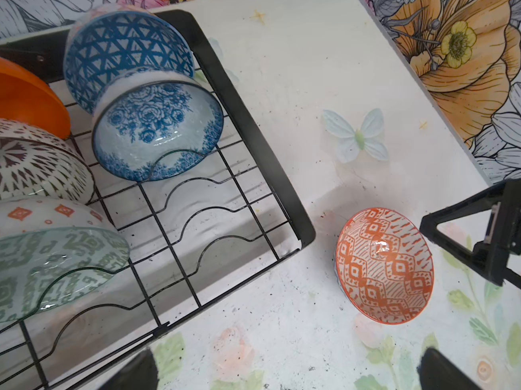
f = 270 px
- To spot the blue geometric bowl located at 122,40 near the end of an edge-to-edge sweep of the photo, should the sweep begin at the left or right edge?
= right
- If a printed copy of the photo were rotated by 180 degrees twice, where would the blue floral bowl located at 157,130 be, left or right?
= left
